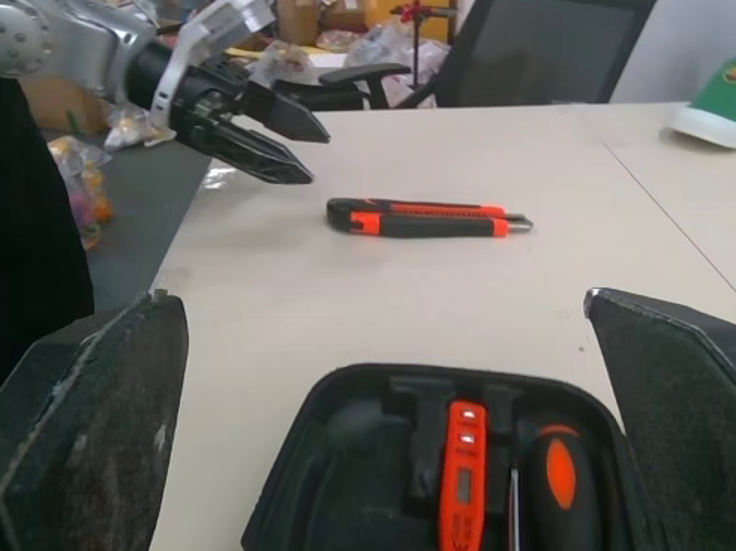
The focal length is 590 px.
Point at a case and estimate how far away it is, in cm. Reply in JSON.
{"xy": [711, 482], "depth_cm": 6.7}
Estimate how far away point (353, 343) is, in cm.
34.9
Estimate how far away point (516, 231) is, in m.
0.45
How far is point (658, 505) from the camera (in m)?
0.08
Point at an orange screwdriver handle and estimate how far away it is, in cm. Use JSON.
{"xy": [463, 460], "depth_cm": 24.9}
